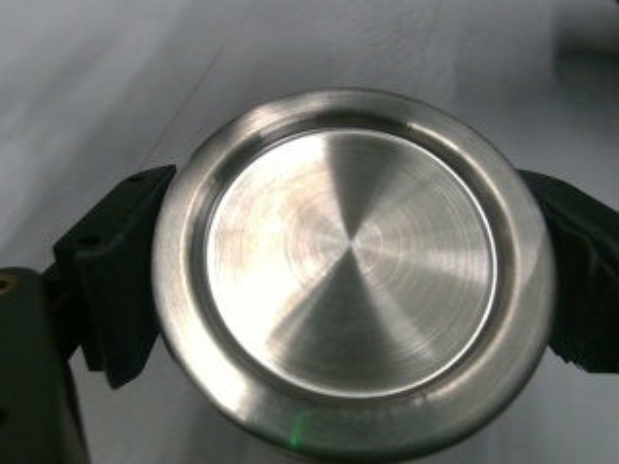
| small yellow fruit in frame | NO. |
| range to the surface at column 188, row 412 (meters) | 0.118 |
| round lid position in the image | column 349, row 269 |
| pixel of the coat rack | Coat rack not visible. |
